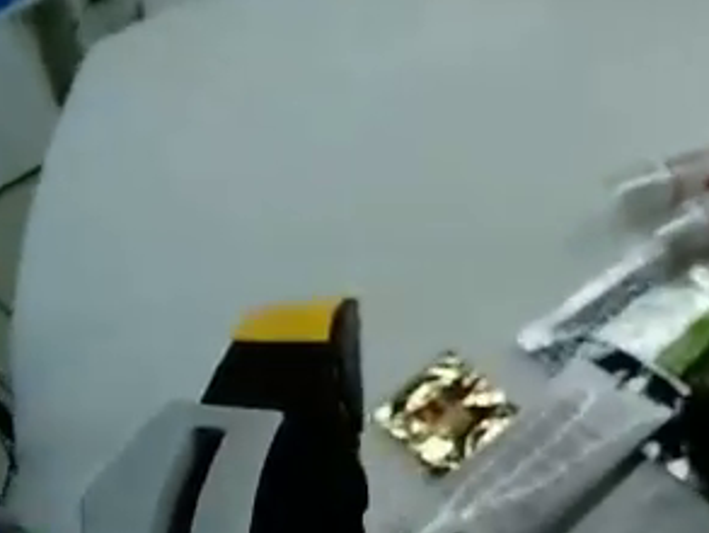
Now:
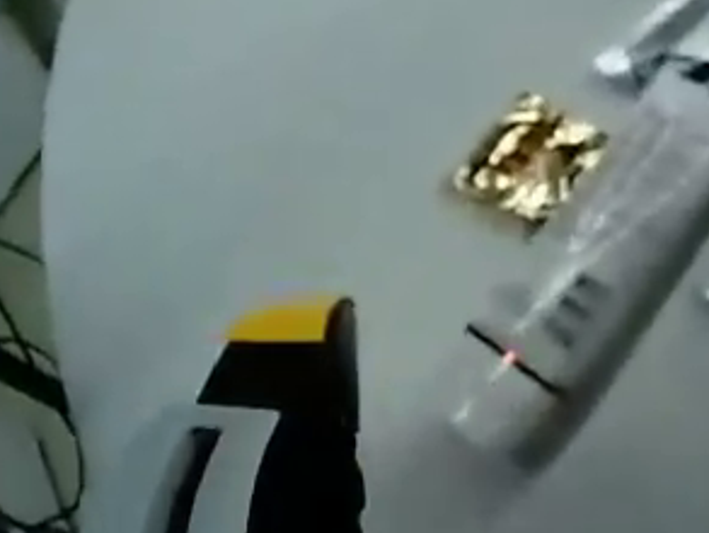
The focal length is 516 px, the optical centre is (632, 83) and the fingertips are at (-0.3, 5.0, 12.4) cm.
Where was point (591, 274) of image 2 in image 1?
out of view
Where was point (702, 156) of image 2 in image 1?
[590, 449]
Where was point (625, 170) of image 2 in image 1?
[515, 452]
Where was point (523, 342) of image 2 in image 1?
out of view
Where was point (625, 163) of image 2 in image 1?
[516, 446]
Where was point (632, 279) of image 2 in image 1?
out of view
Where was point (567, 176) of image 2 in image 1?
[473, 435]
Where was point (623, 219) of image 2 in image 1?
[505, 494]
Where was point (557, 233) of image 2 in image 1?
[446, 491]
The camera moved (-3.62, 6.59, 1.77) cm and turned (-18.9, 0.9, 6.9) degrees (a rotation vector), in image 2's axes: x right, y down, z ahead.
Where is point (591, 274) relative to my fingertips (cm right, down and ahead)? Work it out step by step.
Match in image 1: out of view, so can't triangulate
Estimated depth ~ 17.1 cm
Right of the camera ~ -1.4 cm
Down from the camera ~ 6.7 cm
From the fingertips = (right, down, depth) - fingertips = (-1.4, 6.7, 17.1) - (-0.3, 5.0, 12.4) = (-1.1, 1.7, 4.7) cm
If I closed now, would that point be between the fingertips? no
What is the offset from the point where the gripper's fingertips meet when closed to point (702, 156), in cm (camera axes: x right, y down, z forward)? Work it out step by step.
Match in image 1: (590, 449)
Lens distortion: significant, but it mostly cancels in the depth
With the camera's turn undone = (590, 449) rotated by (18.9, -0.9, -6.9) degrees = (617, 238)
Disparity in x = 617 - 702 = -85 px
Pixels from centre = 617 - 632 = -15 px
Depth = (focal length * move right - pixels from centre * move ahead) / disparity = (516 * (-3.62) - (-15) * 1.77) / (-85) = (-1867.92 - (-26.55)) / (-85) = -1841.37 / (-85) = 21.7 cm
Right of the camera = (x - centre x) * depth / focal length = (702 - 632) * 21.7 / 516 = 2.9 cm
Down from the camera = (y - centre y) * depth / focal length = (156 - 83) * 21.7 / 516 = 3.1 cm
From the fingertips = (right, down, depth) - fingertips = (2.9, 3.1, 21.7) - (-0.3, 5.0, 12.4) = (3.2, -1.9, 9.3) cm
If I closed now, would that point be between the fingertips? no
